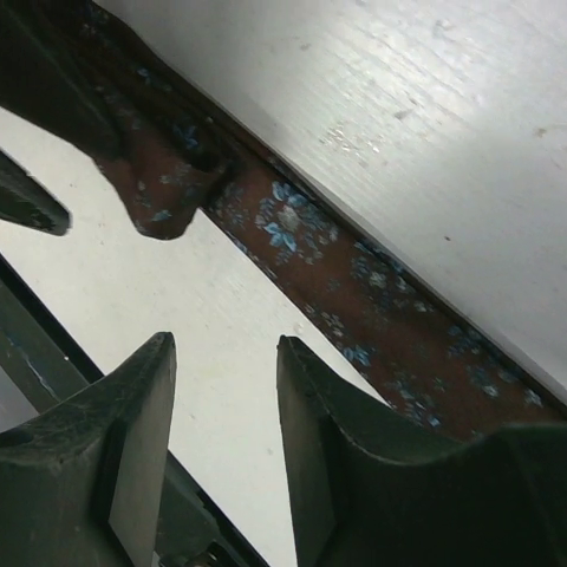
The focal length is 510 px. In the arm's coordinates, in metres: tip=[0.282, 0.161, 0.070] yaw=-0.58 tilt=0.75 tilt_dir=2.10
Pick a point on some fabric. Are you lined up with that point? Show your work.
Fabric: at (195, 165)
Spot straight below the gripper: (317, 275)
Gap right in the image ≈ -0.047 m
Gap up in the image ≈ 0.033 m
Image right, in the arm's axes = (cos(yaw), sin(yaw)) = (cos(-0.58), sin(-0.58)) = (0.836, -0.548)
Image up, in the arm's axes = (-sin(yaw), cos(yaw)) = (0.548, 0.836)
Move = gap right * image right + gap up * image up = -0.047 * (0.836, -0.548) + 0.033 * (0.548, 0.836) = (-0.021, 0.053) m
Goal = tip + move = (0.282, 0.161) + (-0.021, 0.053) = (0.261, 0.214) m
Length of the move = sqrt((-0.021)^2 + 0.053^2) = 0.057 m
Lined up (within 0.02 m)? 0.057 >= 0.02, so no
